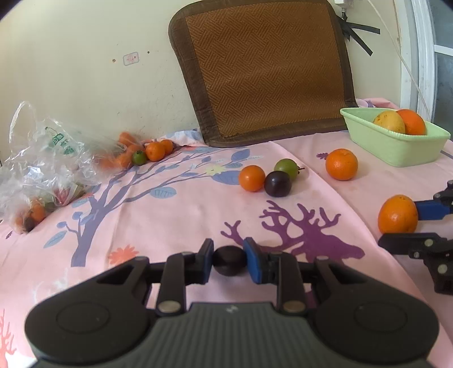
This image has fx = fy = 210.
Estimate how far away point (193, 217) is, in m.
0.212
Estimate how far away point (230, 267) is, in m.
0.136
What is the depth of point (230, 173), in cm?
28.2
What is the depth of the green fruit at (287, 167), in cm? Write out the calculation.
Real span ≈ 2.7 cm
Endpoints: (277, 162), (298, 173)
Apparent span = √((298 - 277)² + (173 - 162)²) = 24 px
Distance from the camera = focal length · real span / apparent span = 210 · 2.7 / 24 = 23.6 cm
